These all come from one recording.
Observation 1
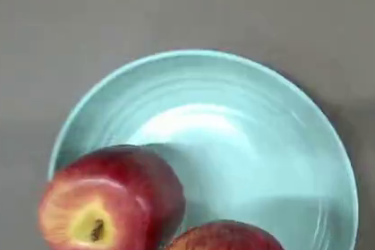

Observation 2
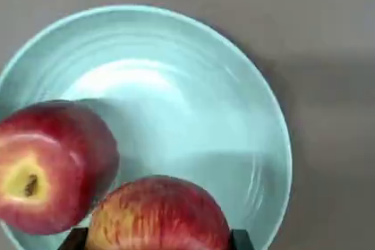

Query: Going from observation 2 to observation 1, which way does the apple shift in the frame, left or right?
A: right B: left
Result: A
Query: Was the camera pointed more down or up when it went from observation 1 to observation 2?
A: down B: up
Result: A
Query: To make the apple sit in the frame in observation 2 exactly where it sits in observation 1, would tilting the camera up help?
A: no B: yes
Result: B
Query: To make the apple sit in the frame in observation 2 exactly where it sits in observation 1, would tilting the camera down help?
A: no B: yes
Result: A
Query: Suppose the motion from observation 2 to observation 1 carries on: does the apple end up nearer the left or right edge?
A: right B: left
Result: A
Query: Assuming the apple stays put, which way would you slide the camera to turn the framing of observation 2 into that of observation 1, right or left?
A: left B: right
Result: A
